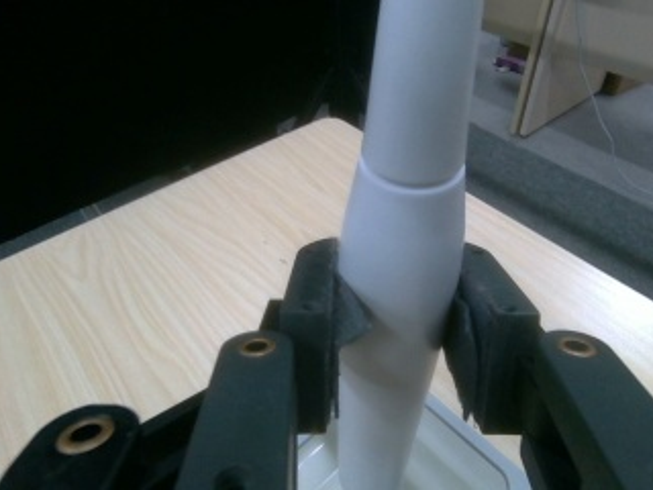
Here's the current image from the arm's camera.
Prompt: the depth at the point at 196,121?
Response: 60.0 centimeters.

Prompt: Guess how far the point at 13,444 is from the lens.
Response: 31.7 centimeters.

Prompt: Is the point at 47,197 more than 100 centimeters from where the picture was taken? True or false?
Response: False.

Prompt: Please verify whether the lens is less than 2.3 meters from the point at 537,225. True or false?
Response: True.

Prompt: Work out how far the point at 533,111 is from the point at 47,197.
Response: 165.2 centimeters.

